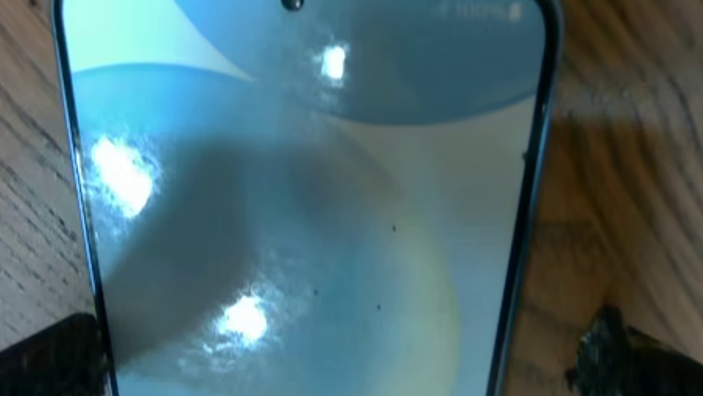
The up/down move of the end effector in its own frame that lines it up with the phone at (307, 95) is 4.6 centimeters up.
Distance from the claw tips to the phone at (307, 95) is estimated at 4.7 centimeters.
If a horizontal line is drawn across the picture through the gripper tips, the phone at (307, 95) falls above it.
